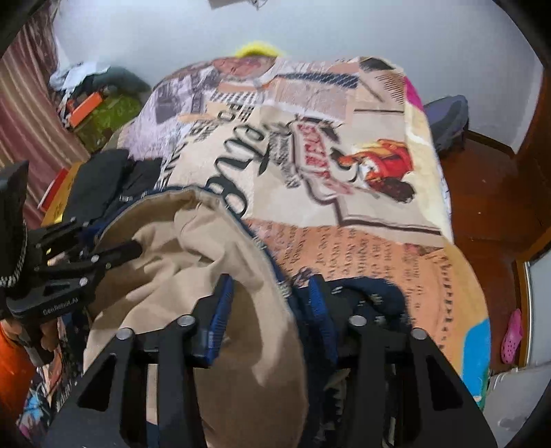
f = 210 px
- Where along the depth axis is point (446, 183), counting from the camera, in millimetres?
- Its depth is about 804 millimetres.
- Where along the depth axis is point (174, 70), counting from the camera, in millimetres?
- Its depth is about 1062 millimetres.
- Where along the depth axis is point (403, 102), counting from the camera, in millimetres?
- Its depth is about 379 millimetres.
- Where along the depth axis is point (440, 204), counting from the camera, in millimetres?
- Its depth is about 279 millimetres.
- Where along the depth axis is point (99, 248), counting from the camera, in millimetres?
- Its depth is about 143 millimetres.
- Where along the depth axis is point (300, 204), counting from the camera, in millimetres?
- Its depth is about 200 millimetres.
